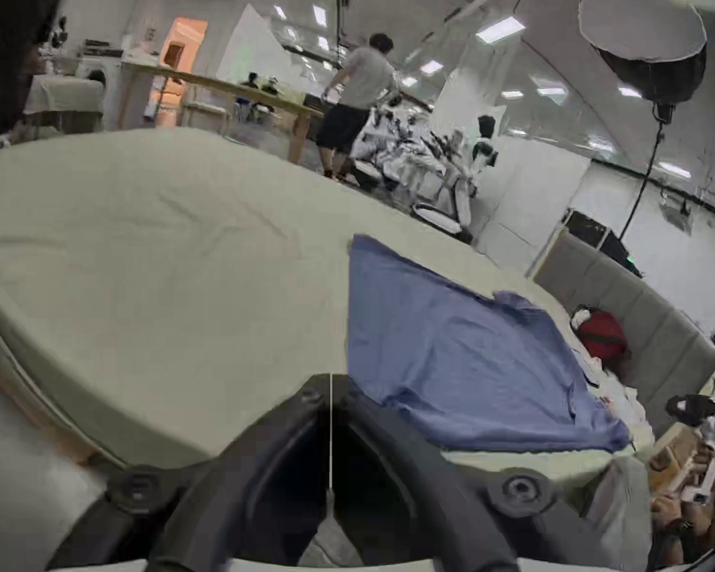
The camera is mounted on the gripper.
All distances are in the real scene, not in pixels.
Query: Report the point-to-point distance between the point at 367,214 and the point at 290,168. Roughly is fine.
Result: ~42 cm.
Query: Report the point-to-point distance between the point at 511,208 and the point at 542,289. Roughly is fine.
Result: ~224 cm.
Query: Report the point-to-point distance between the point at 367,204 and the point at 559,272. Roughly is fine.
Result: ~107 cm.
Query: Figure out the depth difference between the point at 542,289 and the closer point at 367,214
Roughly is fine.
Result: ~40 cm.
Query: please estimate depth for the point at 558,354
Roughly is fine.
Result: ~56 cm.
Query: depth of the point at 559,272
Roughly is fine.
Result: ~119 cm.
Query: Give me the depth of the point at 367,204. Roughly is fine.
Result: ~102 cm.
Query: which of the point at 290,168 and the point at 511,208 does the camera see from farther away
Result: The point at 511,208.
